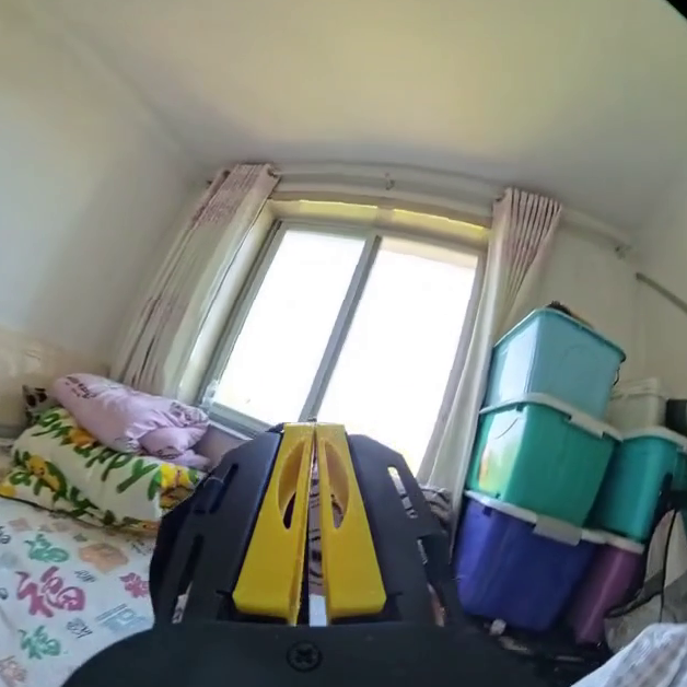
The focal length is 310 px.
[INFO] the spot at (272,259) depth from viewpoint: 2.58 meters
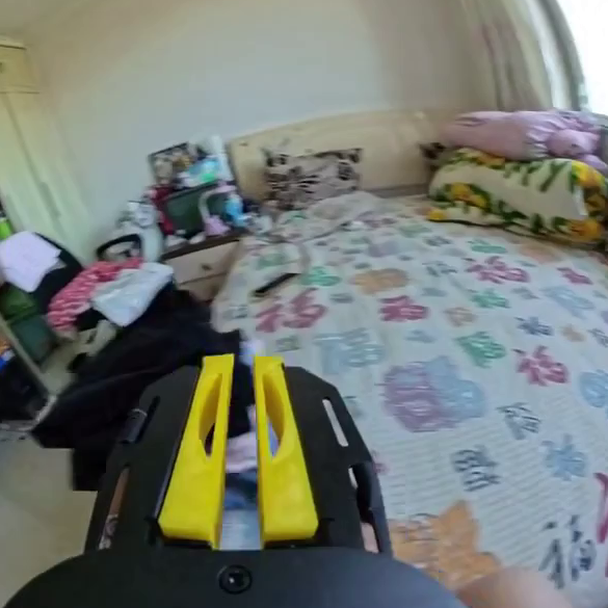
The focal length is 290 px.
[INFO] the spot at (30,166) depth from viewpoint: 1.85 meters
